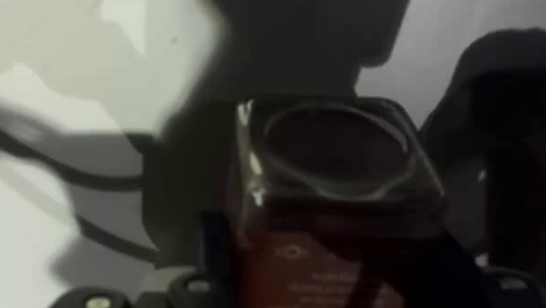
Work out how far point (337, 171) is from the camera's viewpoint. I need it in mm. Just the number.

149

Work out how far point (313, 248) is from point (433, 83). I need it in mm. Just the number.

74

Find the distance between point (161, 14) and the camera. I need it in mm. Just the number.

171

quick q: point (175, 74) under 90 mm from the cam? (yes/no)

no

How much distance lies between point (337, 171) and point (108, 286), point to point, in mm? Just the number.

116

